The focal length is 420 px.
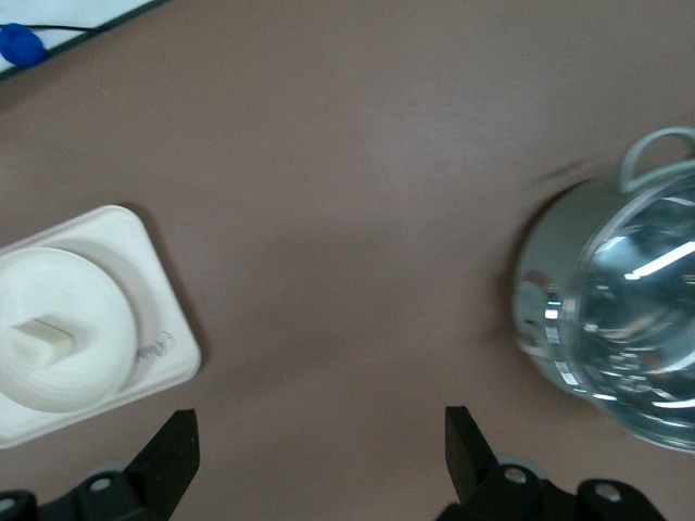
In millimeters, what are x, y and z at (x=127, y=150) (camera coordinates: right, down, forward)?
(-251, -126, 470)

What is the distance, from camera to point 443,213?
1.529ft

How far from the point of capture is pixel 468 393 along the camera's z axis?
0.494 m

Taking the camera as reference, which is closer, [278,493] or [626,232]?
[626,232]

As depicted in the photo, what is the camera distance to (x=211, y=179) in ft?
1.545

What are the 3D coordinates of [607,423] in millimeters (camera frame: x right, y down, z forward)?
(304, 191, 492)

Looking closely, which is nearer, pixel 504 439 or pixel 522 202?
pixel 522 202

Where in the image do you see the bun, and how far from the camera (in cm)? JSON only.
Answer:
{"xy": [42, 337], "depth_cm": 45.7}

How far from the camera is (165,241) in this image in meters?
0.483

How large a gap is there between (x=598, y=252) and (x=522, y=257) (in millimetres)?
106

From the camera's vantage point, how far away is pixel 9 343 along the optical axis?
45.4cm

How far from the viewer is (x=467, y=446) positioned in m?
0.119

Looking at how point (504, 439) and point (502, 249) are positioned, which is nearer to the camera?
point (502, 249)

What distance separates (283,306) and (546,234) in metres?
0.292

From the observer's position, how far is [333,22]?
0.443 metres

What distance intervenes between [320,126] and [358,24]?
0.370ft

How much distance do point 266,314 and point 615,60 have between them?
0.467 metres

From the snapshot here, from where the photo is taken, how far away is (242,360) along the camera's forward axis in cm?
50.0
